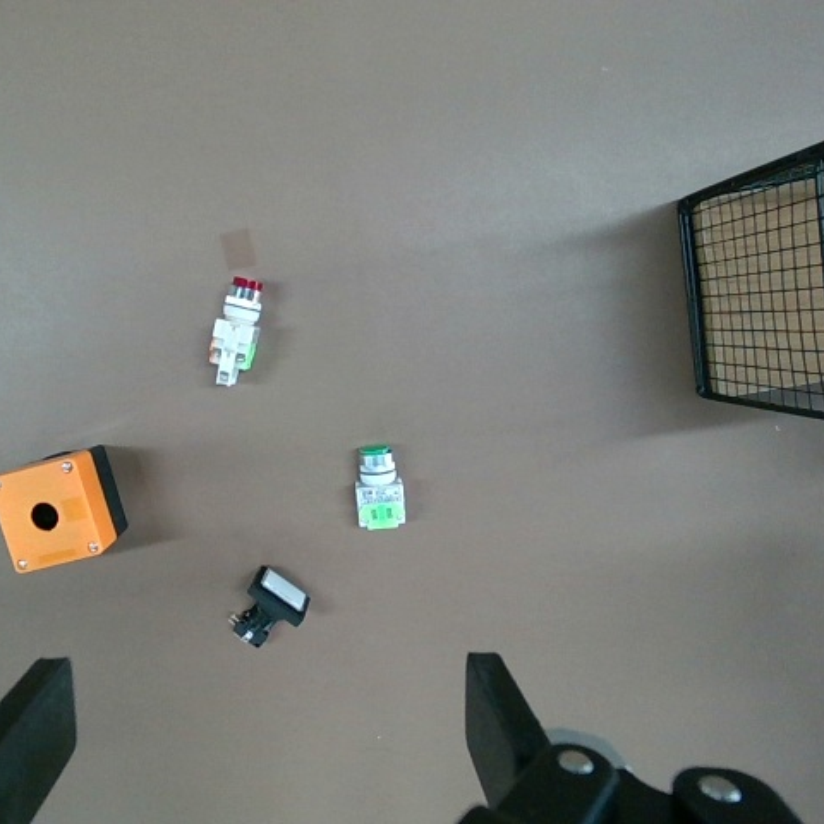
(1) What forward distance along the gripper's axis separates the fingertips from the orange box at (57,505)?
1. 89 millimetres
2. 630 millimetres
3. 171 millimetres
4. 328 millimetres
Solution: 4
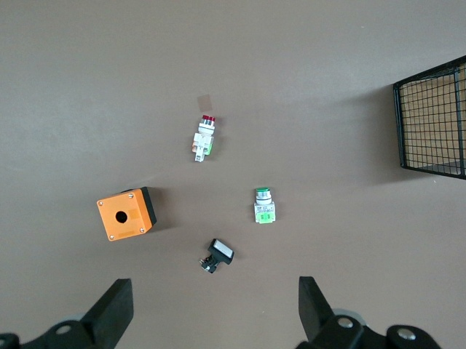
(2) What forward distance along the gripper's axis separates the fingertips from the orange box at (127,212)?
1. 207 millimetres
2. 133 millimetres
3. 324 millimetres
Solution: 3
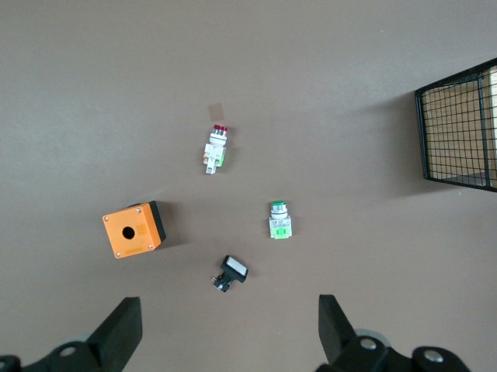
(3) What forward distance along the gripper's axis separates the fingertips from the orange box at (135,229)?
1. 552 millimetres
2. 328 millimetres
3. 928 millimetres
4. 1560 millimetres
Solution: 2
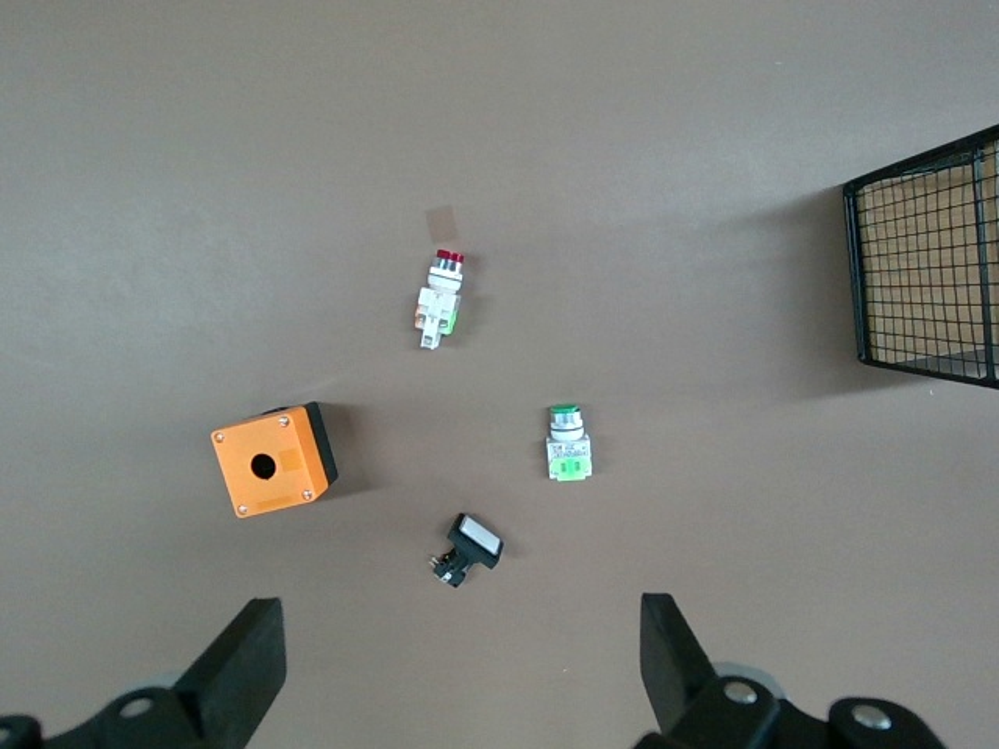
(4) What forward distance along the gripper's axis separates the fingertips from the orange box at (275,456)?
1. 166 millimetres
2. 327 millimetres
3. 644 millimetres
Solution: 2
